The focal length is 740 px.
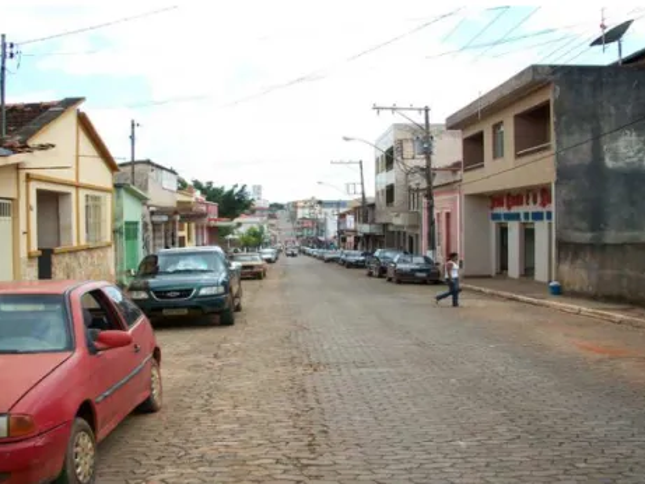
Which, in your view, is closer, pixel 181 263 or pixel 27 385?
pixel 27 385

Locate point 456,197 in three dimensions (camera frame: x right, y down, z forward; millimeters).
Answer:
(6676, -2192, 37281)

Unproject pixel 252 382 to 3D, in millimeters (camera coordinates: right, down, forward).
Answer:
(-792, 1591, 8410)

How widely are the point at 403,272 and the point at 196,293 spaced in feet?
59.8

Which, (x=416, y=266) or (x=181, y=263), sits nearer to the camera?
(x=181, y=263)

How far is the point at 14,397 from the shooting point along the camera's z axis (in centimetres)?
411

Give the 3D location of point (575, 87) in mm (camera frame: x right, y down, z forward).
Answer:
(7824, -4780, 23278)

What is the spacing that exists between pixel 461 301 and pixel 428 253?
16.6 metres

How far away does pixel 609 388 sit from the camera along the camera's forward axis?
8136 mm

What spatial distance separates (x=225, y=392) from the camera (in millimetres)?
7902

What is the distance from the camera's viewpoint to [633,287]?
18266mm

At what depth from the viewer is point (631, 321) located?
1530cm

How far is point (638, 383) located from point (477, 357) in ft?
7.58

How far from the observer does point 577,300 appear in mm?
20452

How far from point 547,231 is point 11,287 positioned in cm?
2390

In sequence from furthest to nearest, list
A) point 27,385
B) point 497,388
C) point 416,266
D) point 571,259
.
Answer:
point 416,266 > point 571,259 > point 497,388 > point 27,385

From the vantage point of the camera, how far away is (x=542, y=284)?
27.3m

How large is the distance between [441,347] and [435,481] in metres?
6.46

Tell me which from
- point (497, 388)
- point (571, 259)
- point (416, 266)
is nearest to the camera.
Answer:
point (497, 388)

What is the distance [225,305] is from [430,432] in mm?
8351

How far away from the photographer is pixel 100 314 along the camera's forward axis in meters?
6.18

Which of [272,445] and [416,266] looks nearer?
[272,445]

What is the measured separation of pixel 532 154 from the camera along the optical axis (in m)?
25.8
